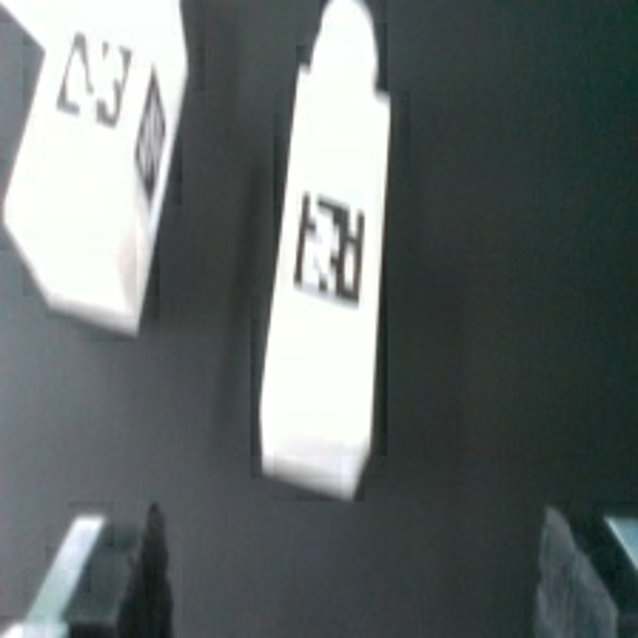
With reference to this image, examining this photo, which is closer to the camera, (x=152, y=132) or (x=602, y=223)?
(x=152, y=132)

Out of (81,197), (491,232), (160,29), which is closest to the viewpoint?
(81,197)

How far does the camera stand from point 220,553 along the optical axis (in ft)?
0.462

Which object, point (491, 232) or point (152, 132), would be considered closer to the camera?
point (152, 132)

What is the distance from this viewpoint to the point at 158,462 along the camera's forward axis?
0.145 m

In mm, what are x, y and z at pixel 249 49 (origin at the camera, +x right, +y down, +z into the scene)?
(-30, -59, 180)

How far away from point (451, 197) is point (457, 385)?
4.3cm

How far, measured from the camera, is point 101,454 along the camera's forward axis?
5.66 inches

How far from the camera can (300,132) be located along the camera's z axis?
14.2 centimetres

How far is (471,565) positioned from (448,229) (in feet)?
0.226

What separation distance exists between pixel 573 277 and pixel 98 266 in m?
0.166

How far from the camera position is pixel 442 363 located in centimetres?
16.0

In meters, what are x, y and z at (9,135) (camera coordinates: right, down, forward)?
(-0.113, -0.036, 0.162)

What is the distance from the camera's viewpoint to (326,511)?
14.6 centimetres

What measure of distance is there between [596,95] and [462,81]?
0.059 m

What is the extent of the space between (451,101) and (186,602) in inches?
5.67

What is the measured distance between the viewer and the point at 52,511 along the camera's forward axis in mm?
139

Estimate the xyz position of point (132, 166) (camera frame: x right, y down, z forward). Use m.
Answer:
(-0.058, -0.025, 0.136)

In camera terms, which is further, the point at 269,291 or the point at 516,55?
the point at 516,55

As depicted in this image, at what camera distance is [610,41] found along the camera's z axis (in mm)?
200

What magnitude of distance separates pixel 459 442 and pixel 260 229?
8.2 cm

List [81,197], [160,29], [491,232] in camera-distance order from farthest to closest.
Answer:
[491,232] > [160,29] > [81,197]

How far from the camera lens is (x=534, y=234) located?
0.574 feet
